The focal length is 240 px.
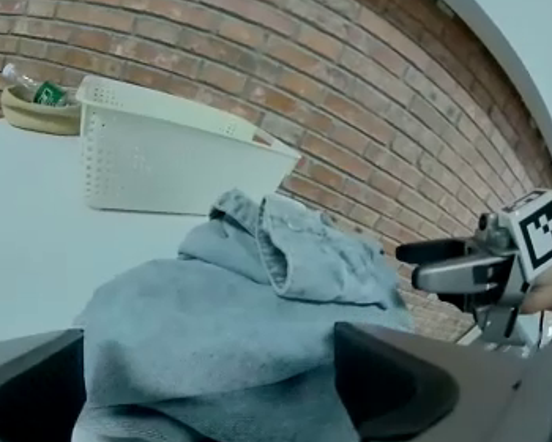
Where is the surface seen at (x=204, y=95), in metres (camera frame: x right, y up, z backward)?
(-0.164, 0.311, -0.523)

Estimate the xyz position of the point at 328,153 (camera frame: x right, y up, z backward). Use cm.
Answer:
(14.7, 18.1, -65.0)

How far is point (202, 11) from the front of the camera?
1.397 feet

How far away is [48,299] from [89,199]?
0.496ft

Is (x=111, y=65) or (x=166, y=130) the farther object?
(x=111, y=65)

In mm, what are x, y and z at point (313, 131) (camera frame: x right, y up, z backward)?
(102, 231, -615)

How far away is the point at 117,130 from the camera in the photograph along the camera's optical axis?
21.6cm

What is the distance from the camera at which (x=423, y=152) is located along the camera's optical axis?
692mm

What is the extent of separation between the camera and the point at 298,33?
1.608ft

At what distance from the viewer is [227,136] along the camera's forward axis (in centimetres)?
30.6

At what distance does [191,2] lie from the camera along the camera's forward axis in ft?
1.34

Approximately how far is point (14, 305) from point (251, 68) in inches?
24.20

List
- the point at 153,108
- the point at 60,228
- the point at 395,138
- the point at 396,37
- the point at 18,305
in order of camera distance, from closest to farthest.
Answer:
the point at 18,305, the point at 60,228, the point at 153,108, the point at 396,37, the point at 395,138

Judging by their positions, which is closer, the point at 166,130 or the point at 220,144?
the point at 166,130

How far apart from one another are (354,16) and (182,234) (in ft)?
2.10

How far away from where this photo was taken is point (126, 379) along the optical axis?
64mm

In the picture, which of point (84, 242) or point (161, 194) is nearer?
point (84, 242)

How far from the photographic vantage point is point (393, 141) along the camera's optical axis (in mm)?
661

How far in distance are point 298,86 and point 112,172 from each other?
0.49m

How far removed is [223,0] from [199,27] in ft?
0.28

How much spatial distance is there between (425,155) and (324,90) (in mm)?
379

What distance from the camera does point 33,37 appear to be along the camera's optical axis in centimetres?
32.6

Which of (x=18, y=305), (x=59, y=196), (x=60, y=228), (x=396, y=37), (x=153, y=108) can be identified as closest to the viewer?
(x=18, y=305)
